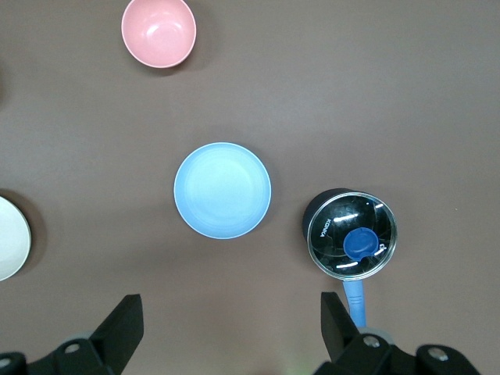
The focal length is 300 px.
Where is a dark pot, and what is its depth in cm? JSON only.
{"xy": [315, 206], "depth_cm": 60.0}
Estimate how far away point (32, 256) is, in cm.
66.1
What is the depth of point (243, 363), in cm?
70.3
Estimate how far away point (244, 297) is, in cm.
68.2
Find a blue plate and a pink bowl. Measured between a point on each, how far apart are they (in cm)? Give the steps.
Blue plate: pixel (223, 190), depth ≈ 64.7 cm
Pink bowl: pixel (158, 32), depth ≈ 58.9 cm
Offset across the image ≈ 33.3 cm
Depth offset = 64.7 − 58.9 = 5.8 cm
Total distance = √(offset across the image² + depth offset²) = √(33.3² + 5.8²) = 33.8 cm
